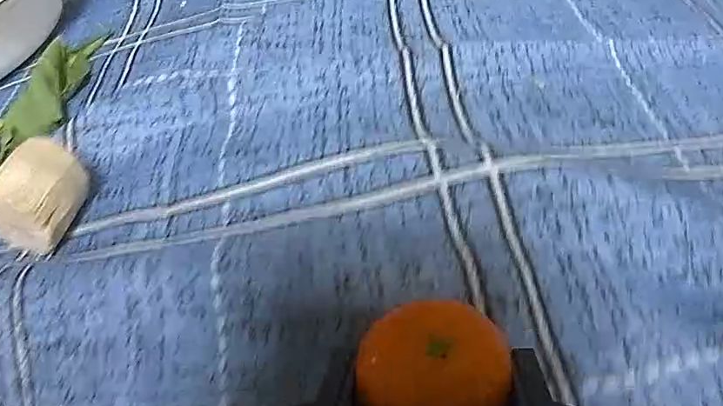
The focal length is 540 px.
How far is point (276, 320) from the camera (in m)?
0.138
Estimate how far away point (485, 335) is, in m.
0.110
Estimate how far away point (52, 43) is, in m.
0.225
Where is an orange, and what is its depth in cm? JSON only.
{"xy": [431, 364], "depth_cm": 10.4}
